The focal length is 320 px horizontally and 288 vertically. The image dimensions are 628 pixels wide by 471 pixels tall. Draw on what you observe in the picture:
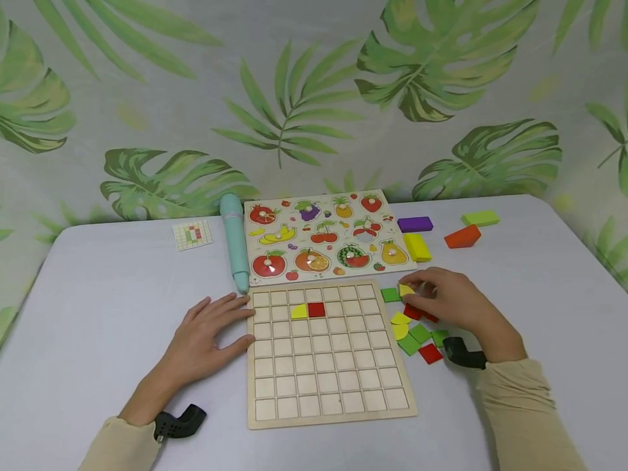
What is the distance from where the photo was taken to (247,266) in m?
0.537

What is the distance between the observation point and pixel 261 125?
50.0 cm

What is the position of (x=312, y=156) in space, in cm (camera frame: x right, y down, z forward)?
(-0.3, -15.9, 58.2)

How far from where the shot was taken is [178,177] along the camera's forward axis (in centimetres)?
54.4

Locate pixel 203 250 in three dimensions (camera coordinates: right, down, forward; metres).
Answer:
(-0.210, 0.031, 0.585)

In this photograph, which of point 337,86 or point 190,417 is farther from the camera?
point 337,86

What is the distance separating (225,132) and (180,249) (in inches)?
9.88

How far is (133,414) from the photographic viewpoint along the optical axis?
13.93 inches

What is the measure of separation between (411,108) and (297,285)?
0.371m

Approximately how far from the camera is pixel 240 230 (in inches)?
22.91

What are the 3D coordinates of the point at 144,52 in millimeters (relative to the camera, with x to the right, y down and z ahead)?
(-210, -253, 378)

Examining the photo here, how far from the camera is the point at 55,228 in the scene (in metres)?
0.587

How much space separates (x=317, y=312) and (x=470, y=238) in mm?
320

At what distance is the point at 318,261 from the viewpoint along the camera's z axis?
569 millimetres

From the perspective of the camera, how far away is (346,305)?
517mm

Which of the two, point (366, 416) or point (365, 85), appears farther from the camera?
point (365, 85)

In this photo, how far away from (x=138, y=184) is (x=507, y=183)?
755 millimetres

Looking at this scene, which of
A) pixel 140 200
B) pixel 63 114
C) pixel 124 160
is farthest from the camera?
pixel 140 200

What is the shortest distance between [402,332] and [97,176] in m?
0.585

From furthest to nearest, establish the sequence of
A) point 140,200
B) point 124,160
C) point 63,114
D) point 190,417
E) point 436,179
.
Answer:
point 436,179 > point 140,200 > point 124,160 > point 63,114 > point 190,417

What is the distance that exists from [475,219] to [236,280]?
0.470 m

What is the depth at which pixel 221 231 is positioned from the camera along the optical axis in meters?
0.618

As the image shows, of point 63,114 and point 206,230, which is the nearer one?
point 63,114
